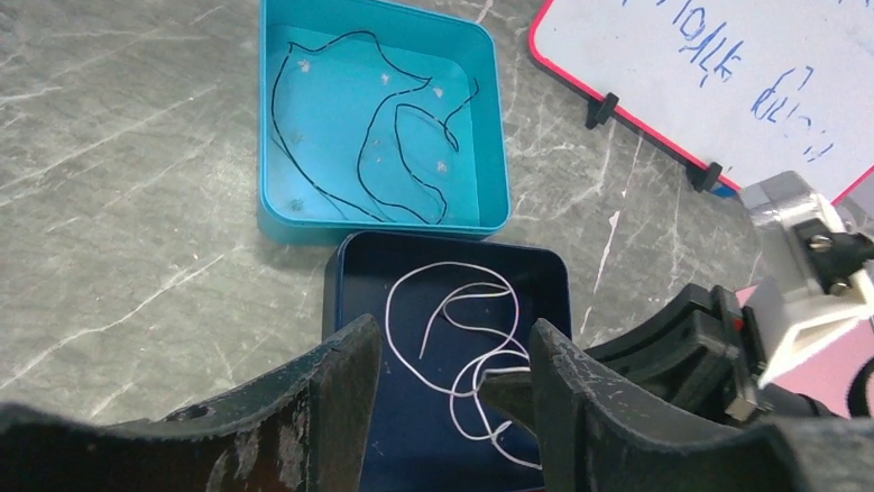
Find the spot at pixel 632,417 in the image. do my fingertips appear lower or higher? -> higher
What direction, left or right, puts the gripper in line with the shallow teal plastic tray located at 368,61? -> left
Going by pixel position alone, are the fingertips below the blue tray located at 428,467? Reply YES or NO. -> NO
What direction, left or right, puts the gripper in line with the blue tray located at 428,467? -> left
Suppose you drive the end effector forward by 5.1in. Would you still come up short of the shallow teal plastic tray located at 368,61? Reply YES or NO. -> YES
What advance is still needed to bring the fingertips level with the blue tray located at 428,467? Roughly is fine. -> 4cm
